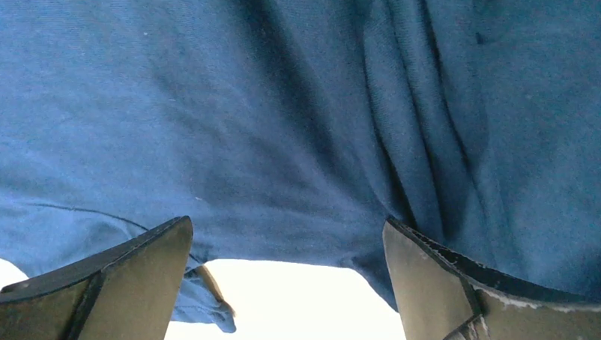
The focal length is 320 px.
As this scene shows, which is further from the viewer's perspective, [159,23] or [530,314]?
[159,23]

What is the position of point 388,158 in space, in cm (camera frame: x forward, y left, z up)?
(13.2, -3.6, 0.5)

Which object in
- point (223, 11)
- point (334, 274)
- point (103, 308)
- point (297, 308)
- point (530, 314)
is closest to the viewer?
point (530, 314)

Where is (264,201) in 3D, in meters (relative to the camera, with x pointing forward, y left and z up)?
(0.155, 0.017, -0.015)

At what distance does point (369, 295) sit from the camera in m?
0.188

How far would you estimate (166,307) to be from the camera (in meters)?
0.121

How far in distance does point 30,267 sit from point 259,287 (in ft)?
0.561

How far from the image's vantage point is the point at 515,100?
0.112 m

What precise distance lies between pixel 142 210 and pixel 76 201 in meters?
0.042

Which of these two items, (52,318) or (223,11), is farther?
(223,11)

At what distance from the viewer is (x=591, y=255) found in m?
0.132

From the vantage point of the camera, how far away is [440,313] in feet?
0.286

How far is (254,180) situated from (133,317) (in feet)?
0.238

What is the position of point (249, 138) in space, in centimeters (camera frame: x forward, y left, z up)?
(13.9, 2.2, 1.4)

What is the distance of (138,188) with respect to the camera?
0.169 meters

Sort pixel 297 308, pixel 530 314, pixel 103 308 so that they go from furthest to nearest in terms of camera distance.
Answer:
pixel 297 308, pixel 103 308, pixel 530 314

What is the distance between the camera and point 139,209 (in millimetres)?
180

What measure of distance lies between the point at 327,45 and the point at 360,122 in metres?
0.032

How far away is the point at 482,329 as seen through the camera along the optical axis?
6.7 cm

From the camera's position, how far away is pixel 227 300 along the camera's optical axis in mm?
224

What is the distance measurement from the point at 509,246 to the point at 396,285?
0.193ft

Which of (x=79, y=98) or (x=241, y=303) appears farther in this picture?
(x=241, y=303)

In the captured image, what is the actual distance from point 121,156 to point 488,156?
0.544 ft
